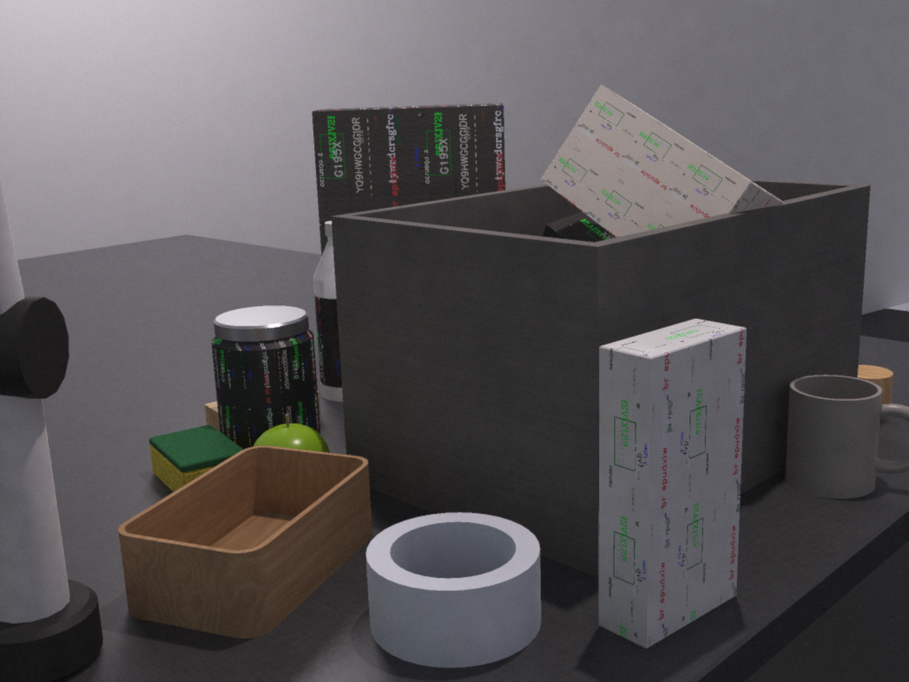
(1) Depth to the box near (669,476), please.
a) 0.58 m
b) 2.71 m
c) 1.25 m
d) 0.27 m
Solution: a) 0.58 m
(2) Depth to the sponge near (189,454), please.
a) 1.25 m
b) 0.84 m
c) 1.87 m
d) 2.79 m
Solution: b) 0.84 m
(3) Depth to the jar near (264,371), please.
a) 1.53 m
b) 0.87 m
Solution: b) 0.87 m
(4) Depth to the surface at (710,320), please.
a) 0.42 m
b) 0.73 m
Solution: b) 0.73 m
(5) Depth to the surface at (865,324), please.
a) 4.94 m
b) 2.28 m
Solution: a) 4.94 m
